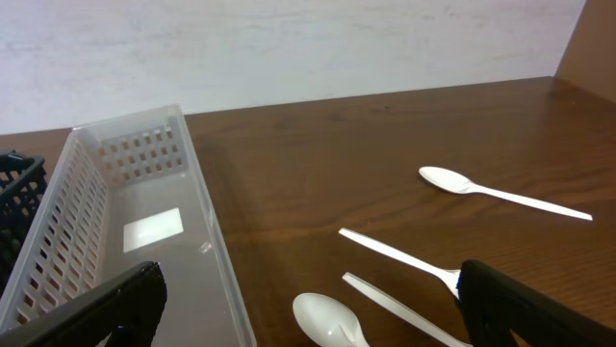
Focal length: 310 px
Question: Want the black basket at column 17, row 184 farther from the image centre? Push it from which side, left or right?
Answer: right

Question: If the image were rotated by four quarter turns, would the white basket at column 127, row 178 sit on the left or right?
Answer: left

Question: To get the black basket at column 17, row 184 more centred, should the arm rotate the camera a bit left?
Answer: yes

